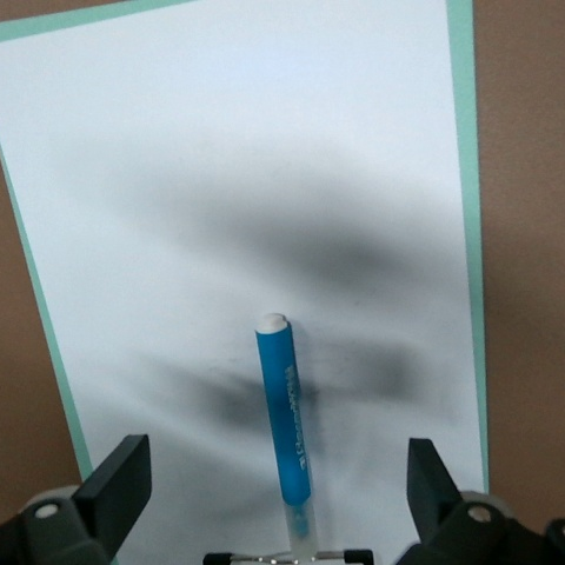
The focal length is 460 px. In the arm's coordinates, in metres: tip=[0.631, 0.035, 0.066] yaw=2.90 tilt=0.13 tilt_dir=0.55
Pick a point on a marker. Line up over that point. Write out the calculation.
Marker: at (272, 332)
Where the gripper would land: (301, 380)
Gap right in the image ≈ -0.012 m
Gap up in the image ≈ 0.027 m
Image right, in the arm's axes = (cos(yaw), sin(yaw)) = (cos(2.90), sin(2.90)) = (-0.971, 0.239)
Image up, in the arm's axes = (-sin(yaw), cos(yaw)) = (-0.239, -0.971)
Move = gap right × image right + gap up × image up = -0.012 × (-0.971, 0.239) + 0.027 × (-0.239, -0.971) = (0.005, -0.029) m
New position = tip + move = (0.631, 0.035) + (0.005, -0.029) = (0.636, 0.006) m
Distance to move = √(0.005² + (-0.029)²) = 0.029 m
Lined up before moving (within 0.02 m)? 0.029 ≥ 0.02, so no
